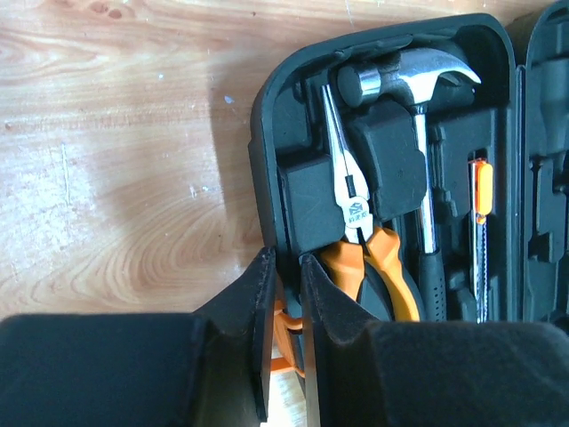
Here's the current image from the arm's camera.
<question>Of the gripper's right or left sides in the wrist camera view, which one has the hammer at x=419, y=80?
A: left
B: right</question>
<answer>B</answer>
<question>Which way should the camera turn, right or left, for the screwdriver at x=482, y=191 to still be visible after whatever is at the centre of the current view has left the frame?
A: left
B: right</question>
<answer>B</answer>
<question>For the orange clasp at x=284, y=329 to have a smaller x coordinate than the hammer at x=419, y=80, which way must the x-axis increase across the image: right or left?
A: left
B: right</question>
<answer>B</answer>
<question>If your gaze crosses the photo side to side and lands on the orange clasp at x=284, y=329 earlier than the screwdriver at x=482, y=191, which edge is it heading toward, right or left?
A: right
B: left</question>
<answer>A</answer>
<question>If you cropped rows off the bottom of the photo one at a time, which of the orange clasp at x=284, y=329 or the hammer at x=419, y=80 would disappear first?
A: the hammer
B: the orange clasp</question>
<answer>B</answer>
